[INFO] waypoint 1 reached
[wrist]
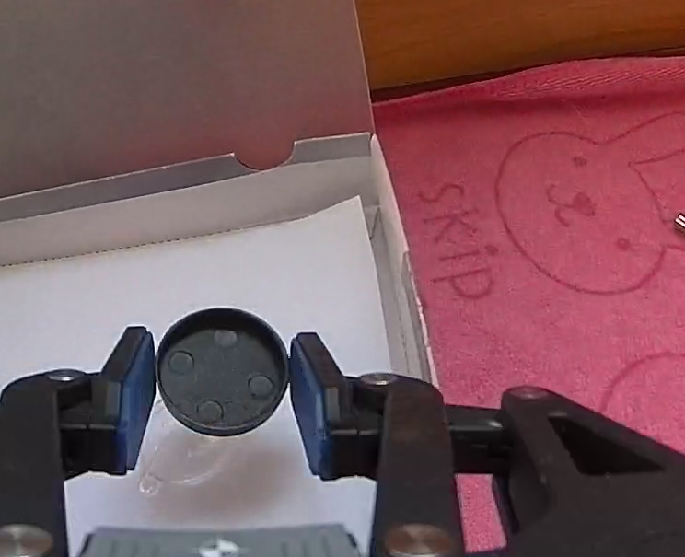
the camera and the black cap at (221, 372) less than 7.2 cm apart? Nope.
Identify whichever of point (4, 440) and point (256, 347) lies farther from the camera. Point (256, 347).
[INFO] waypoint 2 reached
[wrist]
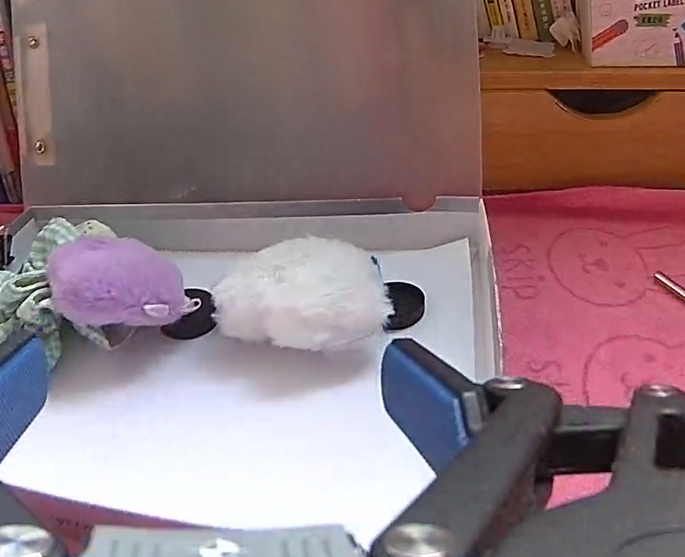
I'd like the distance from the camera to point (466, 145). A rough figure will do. About 39 cm.
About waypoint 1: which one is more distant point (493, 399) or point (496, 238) Point (496, 238).
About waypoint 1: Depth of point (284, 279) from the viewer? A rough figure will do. About 23 cm.
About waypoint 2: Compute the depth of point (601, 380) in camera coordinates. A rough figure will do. About 31 cm.
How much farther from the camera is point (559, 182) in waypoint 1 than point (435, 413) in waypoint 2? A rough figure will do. 14 cm.
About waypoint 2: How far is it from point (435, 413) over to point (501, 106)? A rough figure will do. About 35 cm.
